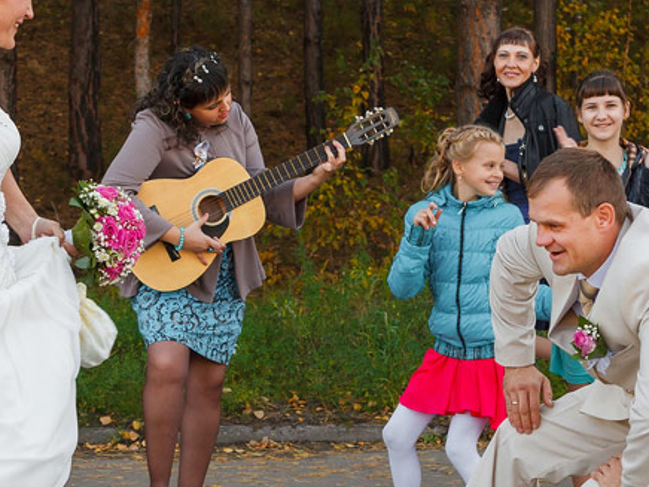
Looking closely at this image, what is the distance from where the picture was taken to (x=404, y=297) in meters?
7.24

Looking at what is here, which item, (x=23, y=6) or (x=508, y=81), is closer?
(x=23, y=6)

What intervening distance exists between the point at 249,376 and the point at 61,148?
14.1 metres

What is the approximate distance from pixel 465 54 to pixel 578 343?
1082cm

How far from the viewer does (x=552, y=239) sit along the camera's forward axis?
16.0 ft

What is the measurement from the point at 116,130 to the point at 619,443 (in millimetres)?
20674

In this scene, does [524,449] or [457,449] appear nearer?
[524,449]

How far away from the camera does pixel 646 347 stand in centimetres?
470

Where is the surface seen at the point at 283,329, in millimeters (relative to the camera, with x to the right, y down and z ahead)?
(-286, 602, 11811)

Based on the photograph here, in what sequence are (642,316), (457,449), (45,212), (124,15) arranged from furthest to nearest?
(124,15), (45,212), (457,449), (642,316)

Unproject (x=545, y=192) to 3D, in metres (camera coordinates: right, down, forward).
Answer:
(0.63, -0.14, 4.87)

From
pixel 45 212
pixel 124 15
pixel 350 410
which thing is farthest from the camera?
pixel 124 15

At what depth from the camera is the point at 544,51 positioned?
19885mm

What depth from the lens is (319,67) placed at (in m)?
23.7

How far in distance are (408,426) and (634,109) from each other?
45.6 ft

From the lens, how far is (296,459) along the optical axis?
9.78 metres

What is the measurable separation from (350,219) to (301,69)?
10081 mm

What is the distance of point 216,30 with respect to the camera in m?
28.9

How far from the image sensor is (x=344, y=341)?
11659mm

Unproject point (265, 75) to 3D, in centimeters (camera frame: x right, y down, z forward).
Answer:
(-97, -276, 2786)

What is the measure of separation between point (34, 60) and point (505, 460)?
79.1ft

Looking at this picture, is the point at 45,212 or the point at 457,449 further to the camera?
the point at 45,212

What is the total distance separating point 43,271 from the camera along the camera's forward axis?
5219mm
